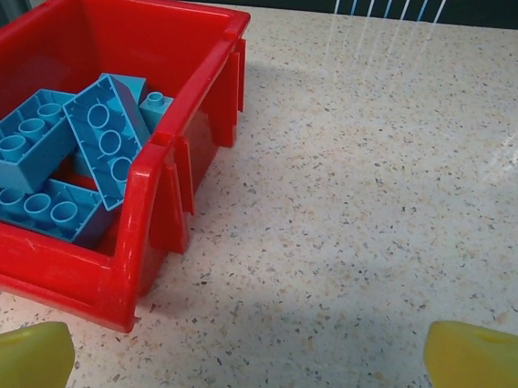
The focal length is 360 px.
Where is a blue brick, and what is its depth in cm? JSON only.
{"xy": [15, 156], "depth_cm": 17.3}
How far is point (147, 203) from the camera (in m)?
0.127
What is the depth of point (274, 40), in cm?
35.3
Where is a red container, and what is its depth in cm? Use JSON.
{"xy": [89, 31], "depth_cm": 23.0}
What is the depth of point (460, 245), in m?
0.205
